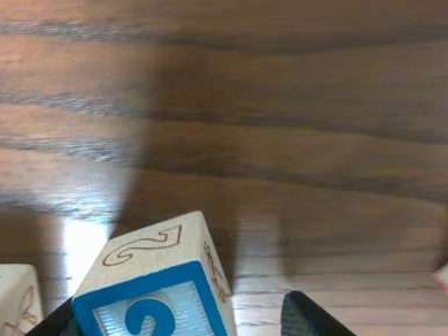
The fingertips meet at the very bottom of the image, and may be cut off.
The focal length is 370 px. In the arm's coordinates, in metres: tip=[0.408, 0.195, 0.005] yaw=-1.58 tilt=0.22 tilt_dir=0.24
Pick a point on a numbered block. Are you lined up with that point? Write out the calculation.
Numbered block: at (152, 297)
Spot straight below the gripper: (182, 322)
Gap right in the picture: about -0.006 m
Gap up in the picture: about 0.014 m
Picture right, in the arm's axes = (cos(yaw), sin(yaw)) = (cos(-1.58), sin(-1.58)) = (-0.009, -1.000)
Picture up, in the arm's axes = (-sin(yaw), cos(yaw)) = (1.000, -0.009)
Move = gap right * picture right + gap up * picture up = -0.006 * (-0.009, -1.000) + 0.014 * (1.000, -0.009) = (0.014, 0.006) m
Target = tip + move = (0.408, 0.195) + (0.014, 0.006) = (0.422, 0.201) m
Length of the move = sqrt(0.014^2 + 0.006^2) = 0.015 m
Lined up (within 0.02 m)? 0.015 < 0.02, so yes
